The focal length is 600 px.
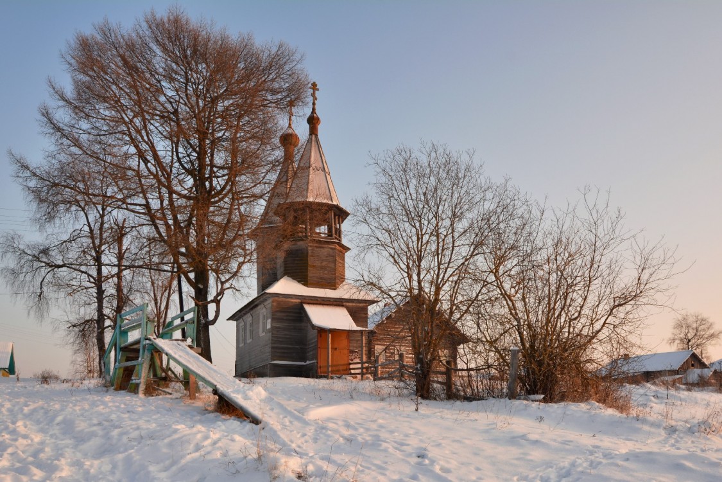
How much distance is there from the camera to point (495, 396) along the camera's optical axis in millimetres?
13914

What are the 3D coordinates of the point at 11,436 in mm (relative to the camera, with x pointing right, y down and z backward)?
(-4979, 2787, -8602)

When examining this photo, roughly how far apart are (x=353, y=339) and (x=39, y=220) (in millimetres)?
13824

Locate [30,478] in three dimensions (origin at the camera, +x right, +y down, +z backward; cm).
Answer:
(-375, 269, -685)

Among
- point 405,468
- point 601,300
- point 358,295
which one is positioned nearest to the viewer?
point 405,468

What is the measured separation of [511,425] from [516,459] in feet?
7.48

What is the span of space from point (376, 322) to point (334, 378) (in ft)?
22.2

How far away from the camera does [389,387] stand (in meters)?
15.5

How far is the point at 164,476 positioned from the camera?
7.15 m

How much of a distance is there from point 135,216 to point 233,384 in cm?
1012

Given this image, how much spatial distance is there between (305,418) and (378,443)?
5.86 feet

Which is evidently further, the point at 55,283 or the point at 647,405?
the point at 55,283

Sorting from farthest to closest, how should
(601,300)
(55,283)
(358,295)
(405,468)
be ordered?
(358,295), (55,283), (601,300), (405,468)

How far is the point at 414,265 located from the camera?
1444 cm

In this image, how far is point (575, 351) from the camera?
13.6 metres

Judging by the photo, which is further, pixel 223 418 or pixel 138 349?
pixel 138 349

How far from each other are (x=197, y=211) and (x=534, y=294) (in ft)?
33.2

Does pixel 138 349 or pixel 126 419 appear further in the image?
pixel 138 349

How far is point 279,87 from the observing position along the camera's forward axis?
21.0 metres

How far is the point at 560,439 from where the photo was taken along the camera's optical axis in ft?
29.5

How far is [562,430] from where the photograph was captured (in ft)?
32.7

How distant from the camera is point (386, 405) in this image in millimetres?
12617

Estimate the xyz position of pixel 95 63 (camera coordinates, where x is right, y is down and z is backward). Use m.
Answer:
(-7.76, -5.19, -17.66)
